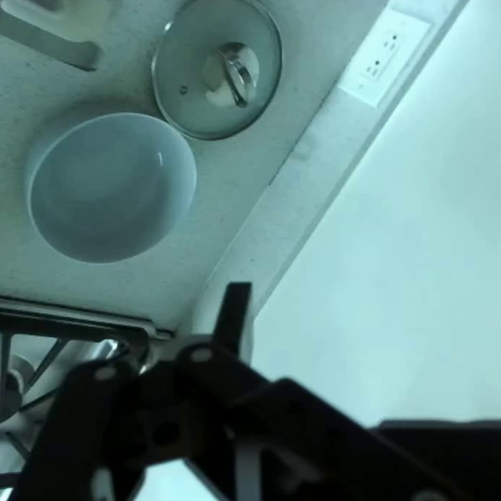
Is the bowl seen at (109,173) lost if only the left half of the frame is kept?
no

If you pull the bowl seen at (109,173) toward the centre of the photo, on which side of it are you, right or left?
right

